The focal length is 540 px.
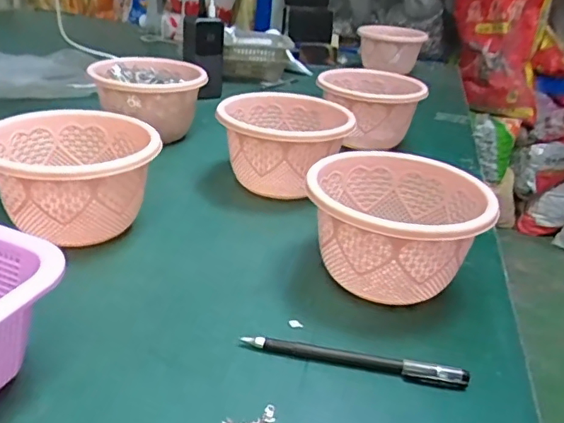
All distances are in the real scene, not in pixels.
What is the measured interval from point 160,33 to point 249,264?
0.923 meters

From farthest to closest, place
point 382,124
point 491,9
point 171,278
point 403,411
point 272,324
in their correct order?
point 491,9, point 382,124, point 171,278, point 272,324, point 403,411

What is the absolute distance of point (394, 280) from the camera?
0.413 m

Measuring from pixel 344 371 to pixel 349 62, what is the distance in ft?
3.375

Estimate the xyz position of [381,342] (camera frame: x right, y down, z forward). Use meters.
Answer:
(0.071, 0.093, 0.387)

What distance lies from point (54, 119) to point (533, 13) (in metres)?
2.519

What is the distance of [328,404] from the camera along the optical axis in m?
0.344

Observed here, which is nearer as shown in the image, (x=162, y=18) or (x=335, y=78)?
(x=335, y=78)

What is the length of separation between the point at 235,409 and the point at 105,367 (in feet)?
0.299

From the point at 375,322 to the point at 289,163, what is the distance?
19.9 cm

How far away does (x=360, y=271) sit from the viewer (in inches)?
16.30

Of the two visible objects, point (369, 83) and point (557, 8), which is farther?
point (557, 8)

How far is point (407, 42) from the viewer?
1.207 meters

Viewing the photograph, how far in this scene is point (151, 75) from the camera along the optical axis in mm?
718

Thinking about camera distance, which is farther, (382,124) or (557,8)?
(557,8)

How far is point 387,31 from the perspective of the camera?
3.914 feet

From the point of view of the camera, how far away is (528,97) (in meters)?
2.305

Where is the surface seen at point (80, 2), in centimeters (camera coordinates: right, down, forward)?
(-83.2, -86.3, 224.4)

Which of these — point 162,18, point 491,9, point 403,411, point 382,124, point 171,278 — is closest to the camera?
point 403,411

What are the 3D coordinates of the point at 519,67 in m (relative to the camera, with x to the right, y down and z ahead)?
(1.049, -0.635, 2.401)

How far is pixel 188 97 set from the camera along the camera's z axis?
2.311ft

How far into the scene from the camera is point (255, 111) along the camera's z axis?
25.21 inches

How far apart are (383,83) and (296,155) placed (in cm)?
34.3
